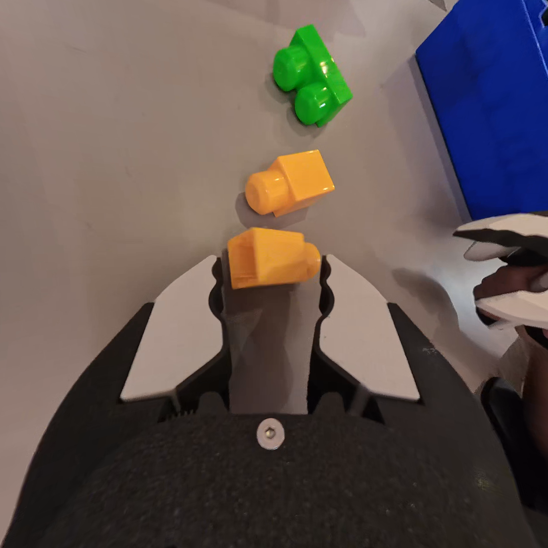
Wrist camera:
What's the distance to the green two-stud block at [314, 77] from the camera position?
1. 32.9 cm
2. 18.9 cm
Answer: 2. 18.9 cm
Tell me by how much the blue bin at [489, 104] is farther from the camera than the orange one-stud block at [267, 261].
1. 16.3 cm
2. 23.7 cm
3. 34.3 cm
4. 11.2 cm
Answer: 1. 16.3 cm
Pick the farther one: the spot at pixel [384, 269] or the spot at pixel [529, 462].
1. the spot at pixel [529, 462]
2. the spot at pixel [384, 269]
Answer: 1. the spot at pixel [529, 462]
